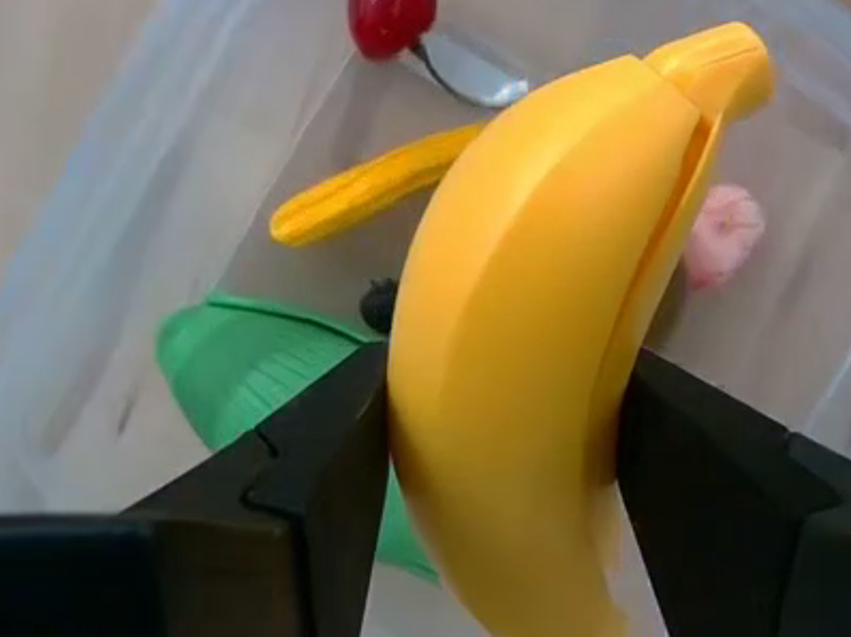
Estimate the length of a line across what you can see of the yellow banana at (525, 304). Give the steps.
Actual size ≈ 3.1 cm
Edges: (402, 272), (644, 336)
Apparent size = √((644 − 402)² + (336 − 272)²) = 250 px
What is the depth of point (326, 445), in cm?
7.0
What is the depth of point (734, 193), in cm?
18.5
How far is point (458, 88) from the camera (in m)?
0.19
